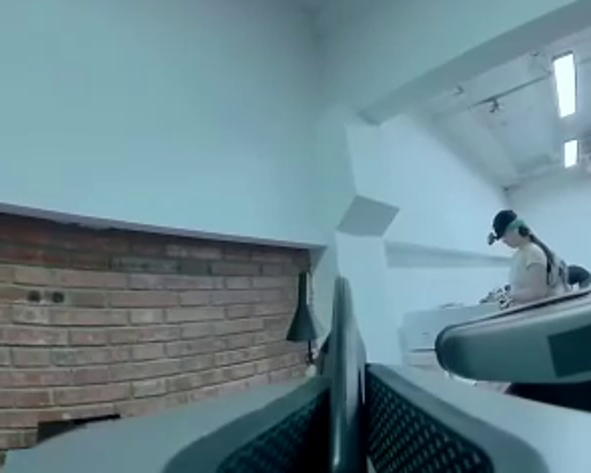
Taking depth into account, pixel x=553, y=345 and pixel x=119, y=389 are 107 centimeters apart.
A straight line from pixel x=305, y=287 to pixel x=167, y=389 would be 60 centimeters long.
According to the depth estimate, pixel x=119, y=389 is 83 centimeters from the camera.
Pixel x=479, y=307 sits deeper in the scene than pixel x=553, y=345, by 135 centimeters.
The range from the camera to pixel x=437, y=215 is 249 centimeters.
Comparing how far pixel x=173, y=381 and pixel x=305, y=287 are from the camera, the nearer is pixel x=173, y=381.
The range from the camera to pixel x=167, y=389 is 93 centimeters.
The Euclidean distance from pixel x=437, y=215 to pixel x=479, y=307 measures 123 centimeters.
